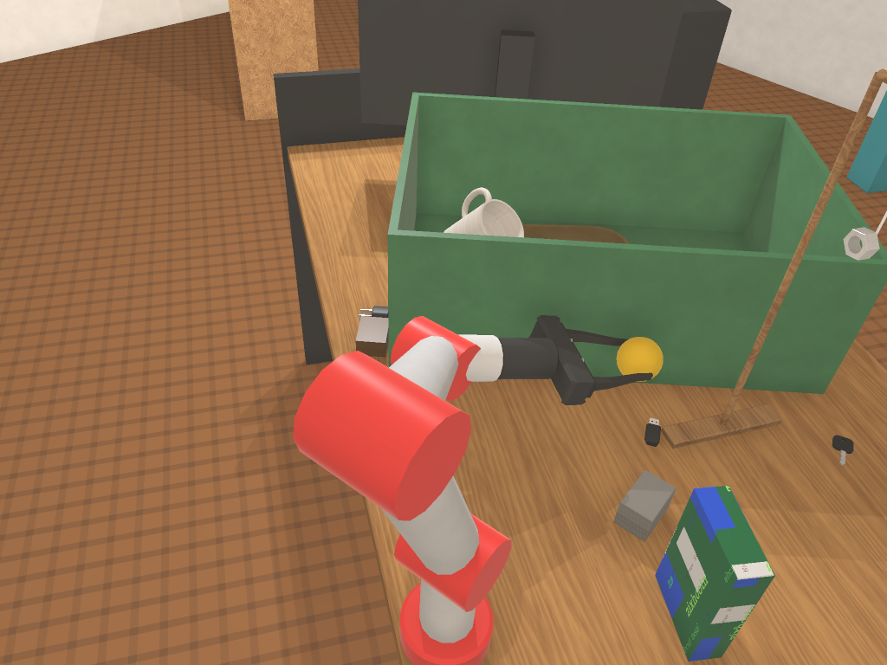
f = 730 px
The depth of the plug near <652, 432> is 931 millimetres.
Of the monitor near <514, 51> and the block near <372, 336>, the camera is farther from the monitor.
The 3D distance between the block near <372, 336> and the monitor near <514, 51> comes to 557 millimetres.
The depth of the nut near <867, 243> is 667 millimetres.
